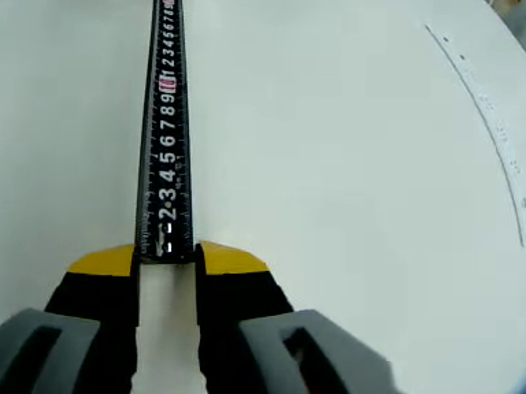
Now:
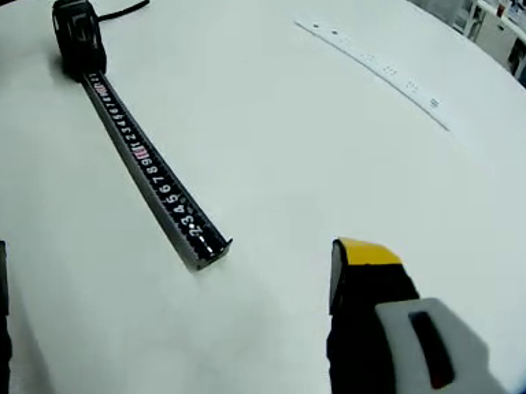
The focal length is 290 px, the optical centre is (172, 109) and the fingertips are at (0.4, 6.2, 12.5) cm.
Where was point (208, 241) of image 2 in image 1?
[174, 236]
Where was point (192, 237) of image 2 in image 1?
[158, 219]
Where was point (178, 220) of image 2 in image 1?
[155, 190]
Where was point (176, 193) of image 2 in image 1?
[176, 153]
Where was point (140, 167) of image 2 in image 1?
[154, 101]
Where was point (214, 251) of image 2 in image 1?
[173, 252]
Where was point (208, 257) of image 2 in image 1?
[161, 257]
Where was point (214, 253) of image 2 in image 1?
[171, 255]
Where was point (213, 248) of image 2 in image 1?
[173, 247]
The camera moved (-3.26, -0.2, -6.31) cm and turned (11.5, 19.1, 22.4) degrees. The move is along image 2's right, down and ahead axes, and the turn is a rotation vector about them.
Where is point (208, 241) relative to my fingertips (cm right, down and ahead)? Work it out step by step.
In image 1: (174, 236)
Lens distortion: large, but it mostly cancels out here
Without the rotation = (174, 236) rotated by (-11.5, -19.1, -22.4) degrees = (140, 324)
Shift in y = 324 - 241 = 83 px
Pixels from centre = 324 - 109 = 215 px
Depth = (focal length × move down - pixels from centre × move ahead) / shift = (290 × (-0.2) - 215 × (-6.31)) / 83 = (-58 - (-1356.65)) / 83 = 1298.65 / 83 = 15.6 cm
Right of the camera ≈ 2.1 cm
Down from the camera ≈ 7.8 cm
From the fingertips = (right, down, depth) - fingertips = (2.1, 7.8, 15.6) - (0.4, 6.2, 12.5) = (1.7, 1.6, 3.1) cm
Between the fingers? no
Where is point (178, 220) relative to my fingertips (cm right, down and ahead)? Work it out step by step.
In image 1: (155, 190)
Lens distortion: small
Without the rotation = (155, 190) rotated by (-11.5, -19.1, -22.4) degrees = (100, 285)
Shift in x = 100 - 178 = -78 px
Pixels from centre = 100 - 172 = -72 px
Depth = (focal length × move right - pixels from centre × move ahead) / shift = (290 × (-3.26) - (-72) × (-6.31)) / (-78) = (-945.4 - 454.32) / (-78) = -1399.72 / (-78) = 17.9 cm
Right of the camera ≈ 0.4 cm
Down from the camera ≈ 7.3 cm
From the fingertips = (right, down, depth) - fingertips = (0.4, 7.3, 17.9) - (0.4, 6.2, 12.5) = (0.0, 1.1, 5.4) cm
Between the fingers? no
